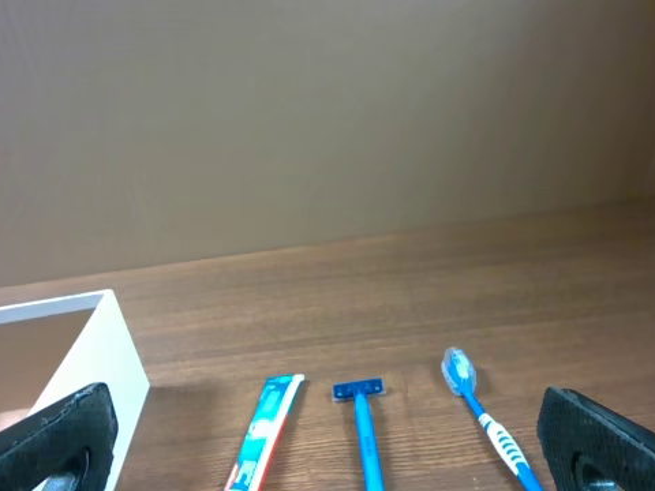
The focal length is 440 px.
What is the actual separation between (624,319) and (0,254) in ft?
2.466

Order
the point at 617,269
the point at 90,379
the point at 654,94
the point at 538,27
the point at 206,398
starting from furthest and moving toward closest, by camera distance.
the point at 654,94 → the point at 538,27 → the point at 617,269 → the point at 206,398 → the point at 90,379

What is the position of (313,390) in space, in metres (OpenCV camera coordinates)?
(-0.012, 0.121, 0.368)

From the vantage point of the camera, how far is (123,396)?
0.345m

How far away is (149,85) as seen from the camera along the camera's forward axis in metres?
0.522

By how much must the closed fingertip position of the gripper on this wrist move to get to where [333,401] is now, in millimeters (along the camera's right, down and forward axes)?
(3, 90, 259)

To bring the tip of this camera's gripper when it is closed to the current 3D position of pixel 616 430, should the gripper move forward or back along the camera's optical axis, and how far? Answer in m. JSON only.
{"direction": "back", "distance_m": 0.023}

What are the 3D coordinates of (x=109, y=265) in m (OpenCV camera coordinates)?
(-0.306, 0.028, 0.628)

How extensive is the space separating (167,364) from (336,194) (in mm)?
301

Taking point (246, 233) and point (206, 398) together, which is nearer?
point (206, 398)

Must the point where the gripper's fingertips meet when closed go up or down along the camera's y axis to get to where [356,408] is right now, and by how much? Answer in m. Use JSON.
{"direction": "down", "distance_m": 0.086}

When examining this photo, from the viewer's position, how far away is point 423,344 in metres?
0.403

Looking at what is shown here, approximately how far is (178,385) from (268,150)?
0.304 m

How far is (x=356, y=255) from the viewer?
22.97 inches

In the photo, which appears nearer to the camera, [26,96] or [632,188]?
[26,96]

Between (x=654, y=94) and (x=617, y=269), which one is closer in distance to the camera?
(x=617, y=269)

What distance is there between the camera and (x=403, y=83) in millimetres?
538

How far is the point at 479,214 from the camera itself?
626 mm

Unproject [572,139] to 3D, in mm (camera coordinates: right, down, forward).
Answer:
(329, -142, 582)

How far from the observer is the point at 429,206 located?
615mm

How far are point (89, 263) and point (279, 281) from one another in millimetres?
285

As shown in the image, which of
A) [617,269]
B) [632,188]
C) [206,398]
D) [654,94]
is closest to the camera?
[206,398]

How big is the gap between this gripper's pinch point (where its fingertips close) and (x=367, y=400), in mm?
271

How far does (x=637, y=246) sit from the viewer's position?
20.26 inches

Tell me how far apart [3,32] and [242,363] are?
0.445 metres

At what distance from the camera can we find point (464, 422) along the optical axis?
1.042 ft

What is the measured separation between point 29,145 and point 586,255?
2.241ft
